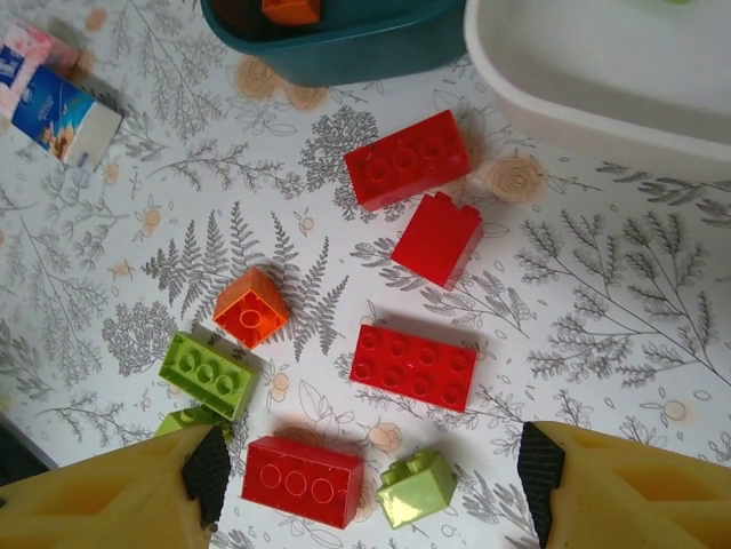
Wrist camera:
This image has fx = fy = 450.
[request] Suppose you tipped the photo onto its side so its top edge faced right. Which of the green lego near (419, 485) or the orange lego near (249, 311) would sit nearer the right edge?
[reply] the orange lego
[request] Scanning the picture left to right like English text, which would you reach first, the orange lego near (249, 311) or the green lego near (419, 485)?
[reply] the orange lego
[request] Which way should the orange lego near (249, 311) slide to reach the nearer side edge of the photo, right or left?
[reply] left
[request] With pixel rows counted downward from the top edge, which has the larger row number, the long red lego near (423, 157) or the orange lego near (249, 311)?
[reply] the orange lego
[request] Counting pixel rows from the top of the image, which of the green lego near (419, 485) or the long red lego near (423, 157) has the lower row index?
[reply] the long red lego
